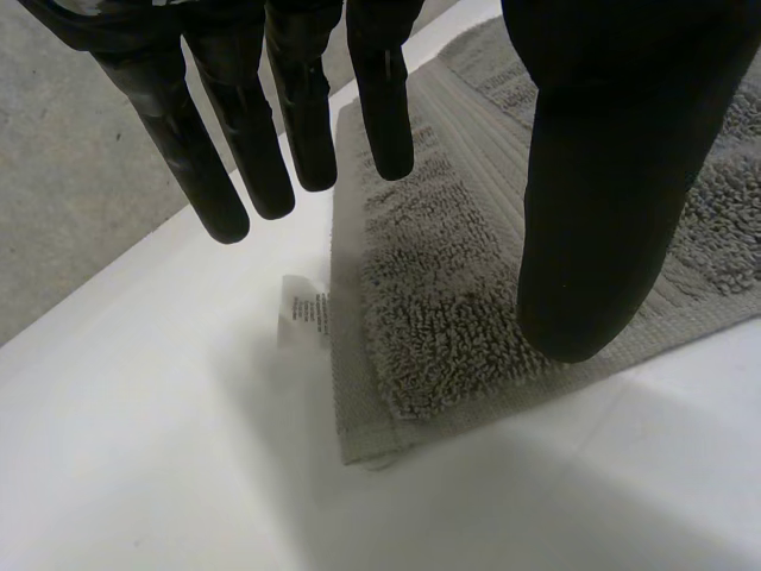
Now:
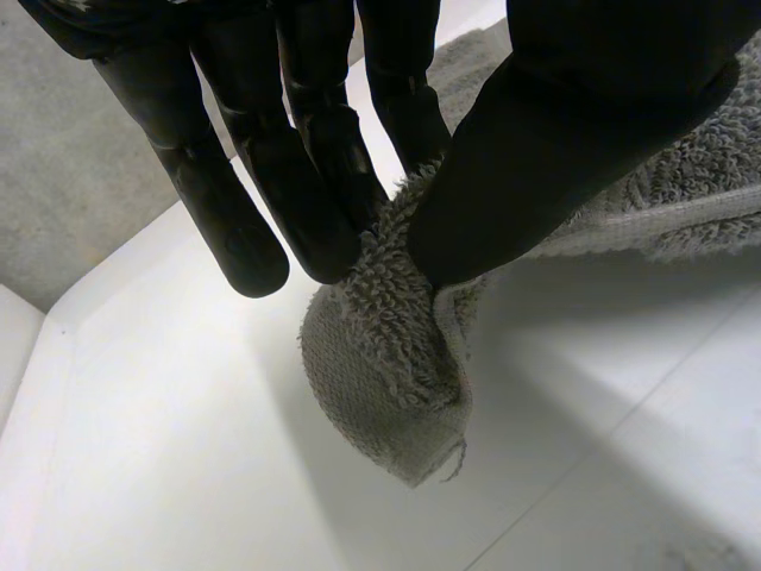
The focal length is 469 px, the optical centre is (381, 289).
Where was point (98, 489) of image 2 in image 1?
out of view
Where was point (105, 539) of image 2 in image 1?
out of view
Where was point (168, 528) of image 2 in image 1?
out of view
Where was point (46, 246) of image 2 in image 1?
out of view
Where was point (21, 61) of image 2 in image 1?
out of view
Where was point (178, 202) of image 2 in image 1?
[64, 300]
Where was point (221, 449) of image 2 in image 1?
out of view
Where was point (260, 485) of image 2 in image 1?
out of view
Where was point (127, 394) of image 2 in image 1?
out of view
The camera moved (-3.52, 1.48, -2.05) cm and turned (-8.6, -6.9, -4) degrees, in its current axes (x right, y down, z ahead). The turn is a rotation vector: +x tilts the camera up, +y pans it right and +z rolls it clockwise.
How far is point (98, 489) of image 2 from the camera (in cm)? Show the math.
Match in image 1: out of view, so can't triangulate
Depth by eye ≈ 21.6 cm
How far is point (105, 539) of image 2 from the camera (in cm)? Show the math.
Match in image 1: out of view, so can't triangulate
Depth by eye ≈ 18.9 cm
